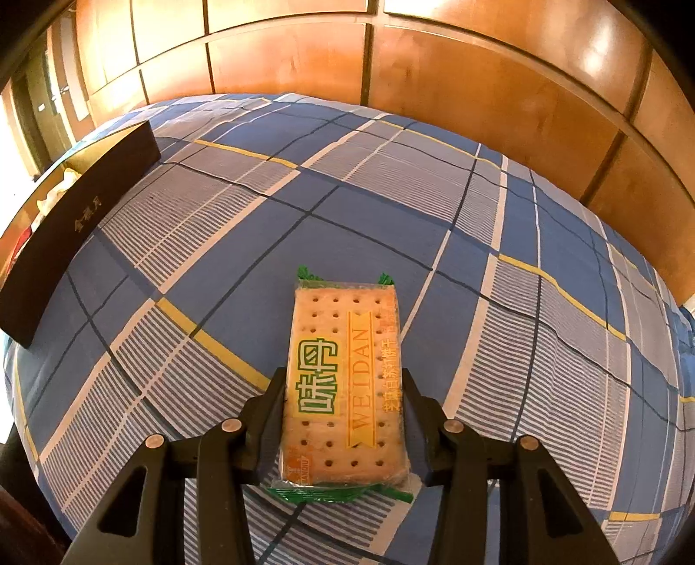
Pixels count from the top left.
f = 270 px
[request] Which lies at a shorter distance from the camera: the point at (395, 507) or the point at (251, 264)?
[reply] The point at (395, 507).
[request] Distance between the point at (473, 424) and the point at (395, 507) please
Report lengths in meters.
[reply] About 0.055 m.
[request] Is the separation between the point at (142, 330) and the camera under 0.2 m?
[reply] Yes.
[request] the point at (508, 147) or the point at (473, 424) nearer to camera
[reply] The point at (473, 424).
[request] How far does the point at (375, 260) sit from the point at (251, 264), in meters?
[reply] About 0.077 m.
